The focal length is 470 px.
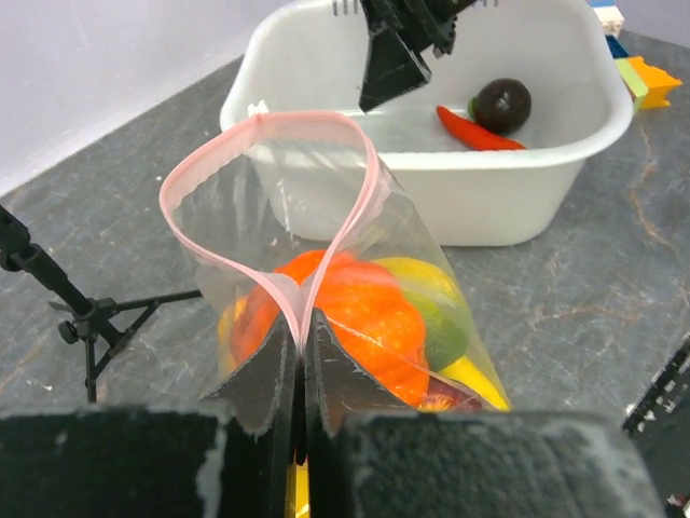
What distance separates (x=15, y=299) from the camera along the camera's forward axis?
493 millimetres

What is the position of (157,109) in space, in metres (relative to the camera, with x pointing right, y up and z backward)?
(-0.285, 0.227, -0.687)

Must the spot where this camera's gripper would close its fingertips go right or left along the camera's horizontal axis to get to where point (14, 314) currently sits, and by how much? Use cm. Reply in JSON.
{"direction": "left", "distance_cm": 34.9}

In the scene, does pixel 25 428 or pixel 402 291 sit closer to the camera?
pixel 25 428

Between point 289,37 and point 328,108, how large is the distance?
11.6cm

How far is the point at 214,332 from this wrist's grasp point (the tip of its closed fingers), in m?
0.33

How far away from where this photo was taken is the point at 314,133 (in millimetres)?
208

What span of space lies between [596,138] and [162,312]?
41.6 centimetres

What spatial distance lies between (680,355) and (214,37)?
2.415 feet

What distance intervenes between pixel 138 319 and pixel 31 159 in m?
0.37

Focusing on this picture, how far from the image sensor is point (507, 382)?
0.40 metres

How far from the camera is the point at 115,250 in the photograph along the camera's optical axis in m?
0.52

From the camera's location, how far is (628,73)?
1.923 ft

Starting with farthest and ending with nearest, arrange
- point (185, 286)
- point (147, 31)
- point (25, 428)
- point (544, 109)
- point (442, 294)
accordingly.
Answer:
point (147, 31)
point (544, 109)
point (185, 286)
point (442, 294)
point (25, 428)

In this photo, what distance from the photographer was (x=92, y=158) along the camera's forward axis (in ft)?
2.07

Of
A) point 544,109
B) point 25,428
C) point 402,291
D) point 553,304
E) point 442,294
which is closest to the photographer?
point 25,428

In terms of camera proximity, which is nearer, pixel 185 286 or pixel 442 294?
pixel 442 294

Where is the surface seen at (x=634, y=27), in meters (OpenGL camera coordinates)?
(0.420, 0.337, -0.710)

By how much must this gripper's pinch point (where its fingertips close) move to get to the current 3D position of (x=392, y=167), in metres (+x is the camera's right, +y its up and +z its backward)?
(0.050, 0.089, -0.215)

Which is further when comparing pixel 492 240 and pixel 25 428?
pixel 492 240

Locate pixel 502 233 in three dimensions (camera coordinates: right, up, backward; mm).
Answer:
(148, 24, -452)

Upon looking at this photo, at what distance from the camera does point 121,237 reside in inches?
21.08

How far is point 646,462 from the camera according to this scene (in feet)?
1.18

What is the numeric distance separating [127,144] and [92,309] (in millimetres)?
340

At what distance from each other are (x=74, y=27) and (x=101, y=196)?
0.757ft

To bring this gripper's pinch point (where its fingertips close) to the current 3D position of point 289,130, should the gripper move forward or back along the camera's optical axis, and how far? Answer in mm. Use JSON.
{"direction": "forward", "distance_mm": 60}

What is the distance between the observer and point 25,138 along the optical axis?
0.61 meters
